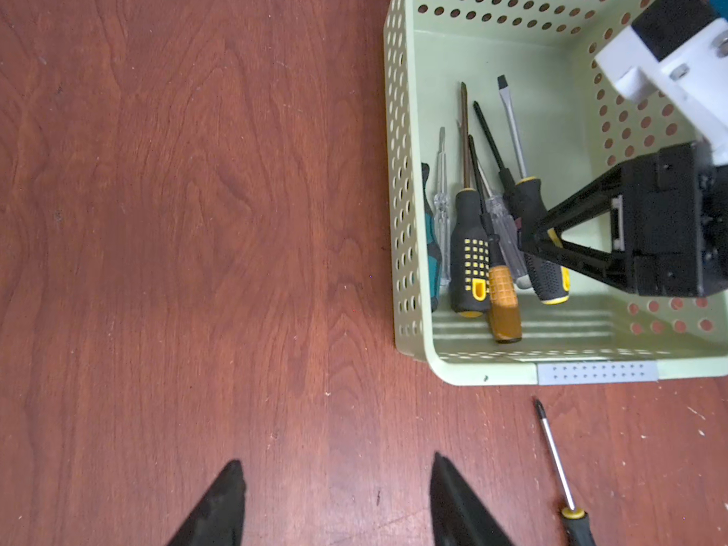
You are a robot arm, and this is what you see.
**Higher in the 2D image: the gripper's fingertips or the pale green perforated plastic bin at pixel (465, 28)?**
In the 2D image, the pale green perforated plastic bin at pixel (465, 28) appears higher than the gripper's fingertips.

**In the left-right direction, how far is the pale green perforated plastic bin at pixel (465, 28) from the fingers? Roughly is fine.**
From here, 11cm to the right.

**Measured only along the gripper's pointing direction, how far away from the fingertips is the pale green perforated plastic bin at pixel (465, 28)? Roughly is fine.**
The pale green perforated plastic bin at pixel (465, 28) is 32cm ahead.

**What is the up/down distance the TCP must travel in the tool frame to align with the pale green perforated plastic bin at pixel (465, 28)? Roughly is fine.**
Offset is 11cm up.

